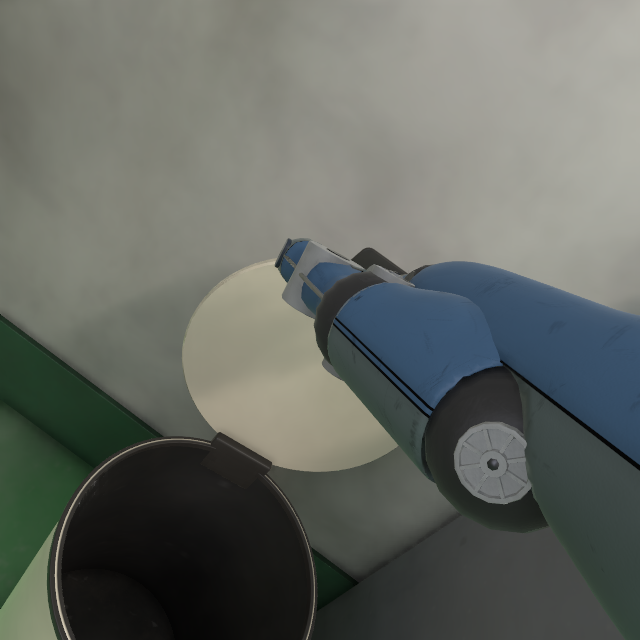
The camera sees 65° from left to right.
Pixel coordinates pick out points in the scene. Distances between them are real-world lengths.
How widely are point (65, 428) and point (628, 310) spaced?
78.0 cm

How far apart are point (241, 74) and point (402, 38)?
15.9 centimetres

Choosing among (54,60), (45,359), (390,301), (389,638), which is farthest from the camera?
(45,359)

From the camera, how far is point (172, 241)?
59.9 cm

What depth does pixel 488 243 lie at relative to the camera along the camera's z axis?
1.646 feet

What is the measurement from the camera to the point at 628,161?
44.0cm

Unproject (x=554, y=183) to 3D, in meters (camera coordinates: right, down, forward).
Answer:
(0.216, -0.126, 0.463)

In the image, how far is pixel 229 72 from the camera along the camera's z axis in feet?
1.632

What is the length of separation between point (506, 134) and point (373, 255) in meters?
0.169

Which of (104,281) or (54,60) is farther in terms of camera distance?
(104,281)

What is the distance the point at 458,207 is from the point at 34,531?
70.1 cm

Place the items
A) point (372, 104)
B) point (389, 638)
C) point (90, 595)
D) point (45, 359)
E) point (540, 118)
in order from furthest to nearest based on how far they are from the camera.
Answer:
point (45, 359) > point (90, 595) > point (389, 638) > point (372, 104) > point (540, 118)

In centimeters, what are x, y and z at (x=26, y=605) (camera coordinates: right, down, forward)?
(-24.0, 23.4, 41.1)

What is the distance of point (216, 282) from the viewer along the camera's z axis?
1.992 feet

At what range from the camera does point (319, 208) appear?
1.748 feet

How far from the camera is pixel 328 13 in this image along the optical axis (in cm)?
45.2

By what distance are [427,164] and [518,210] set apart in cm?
9.7

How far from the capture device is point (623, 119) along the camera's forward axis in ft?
1.403

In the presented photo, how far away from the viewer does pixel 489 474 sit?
0.340ft

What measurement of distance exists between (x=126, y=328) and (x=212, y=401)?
8.98 inches

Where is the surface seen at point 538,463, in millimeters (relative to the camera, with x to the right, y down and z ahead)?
(42, 27, 96)

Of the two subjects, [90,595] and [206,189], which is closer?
[206,189]

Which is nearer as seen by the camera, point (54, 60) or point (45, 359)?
point (54, 60)
